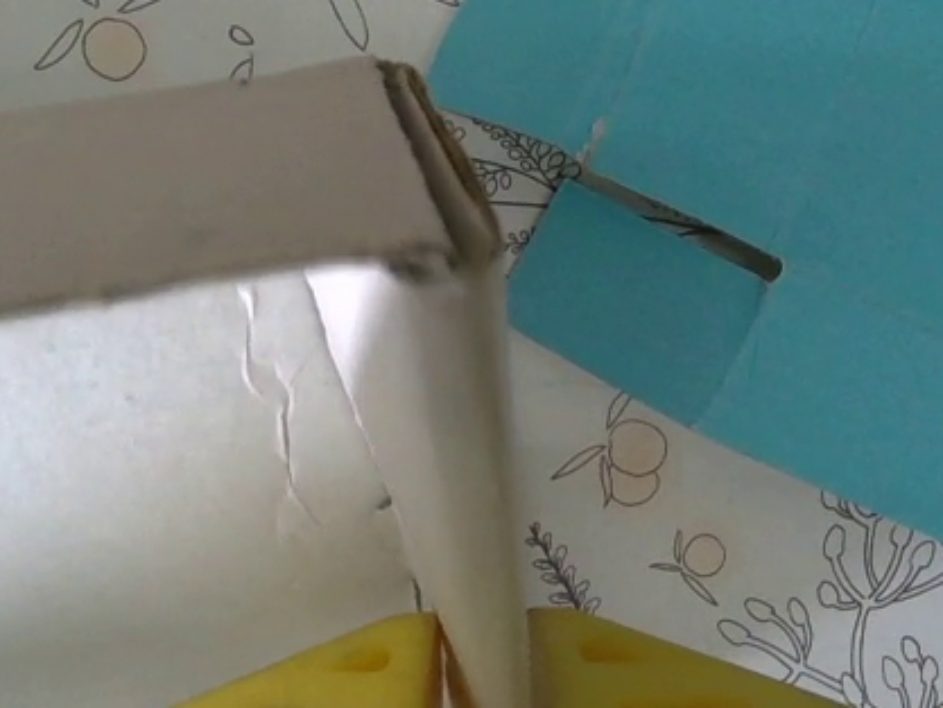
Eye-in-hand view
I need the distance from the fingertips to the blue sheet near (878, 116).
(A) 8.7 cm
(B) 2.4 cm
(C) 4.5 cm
(A) 8.7 cm
